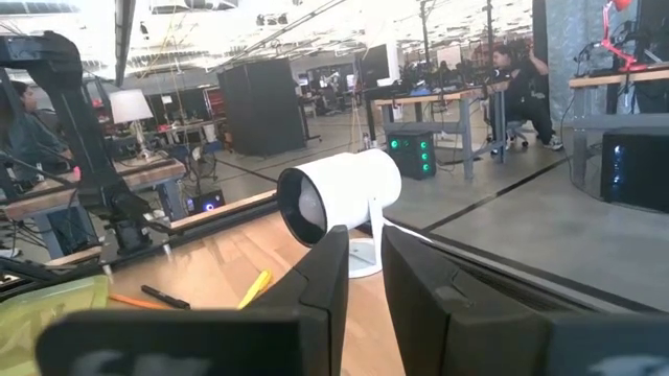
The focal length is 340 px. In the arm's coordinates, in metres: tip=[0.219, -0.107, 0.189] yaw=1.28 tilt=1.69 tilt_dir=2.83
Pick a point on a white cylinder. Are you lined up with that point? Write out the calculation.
White cylinder: at (340, 198)
Spot straight below the gripper: below the picture
Offset right in the picture ≈ -0.017 m
Offset up in the picture ≈ 0.301 m
Picture right, in the arm's axes = (cos(yaw), sin(yaw)) = (cos(1.28), sin(1.28)) = (0.287, 0.958)
Picture up, in the arm's axes = (-sin(yaw), cos(yaw)) = (-0.958, 0.287)
Move = offset right × picture right + offset up × picture up = -0.017 × (0.287, 0.958) + 0.301 × (-0.958, 0.287) = (-0.293, 0.070) m
Goal = tip + move = (0.219, -0.107) + (-0.293, 0.070) = (-0.074, -0.037) m
Distance to move = √((-0.293)² + 0.070²) = 0.301 m
Lined up (within 0.02 m)? 0.301 ≥ 0.02, so no
